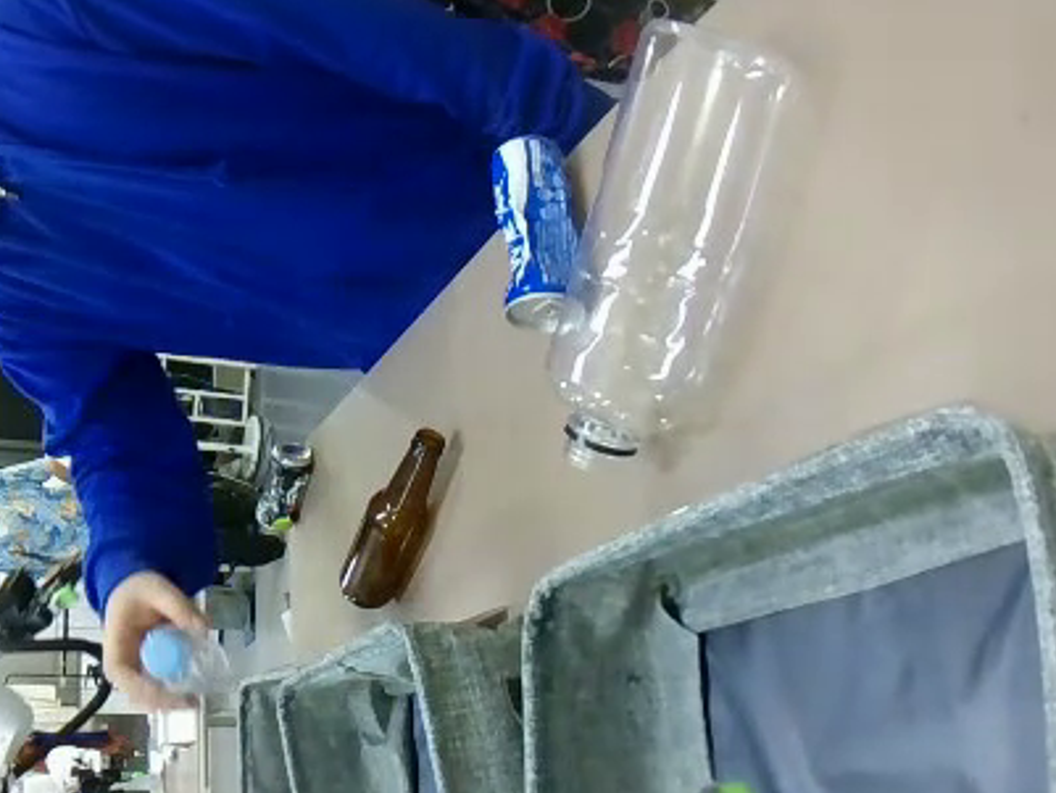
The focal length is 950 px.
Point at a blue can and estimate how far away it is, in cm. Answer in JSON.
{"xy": [533, 188], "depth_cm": 58.4}
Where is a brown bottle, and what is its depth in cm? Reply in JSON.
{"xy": [385, 549], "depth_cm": 82.2}
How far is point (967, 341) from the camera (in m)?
0.323
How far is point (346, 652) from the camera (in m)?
0.649
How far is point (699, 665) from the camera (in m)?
0.462
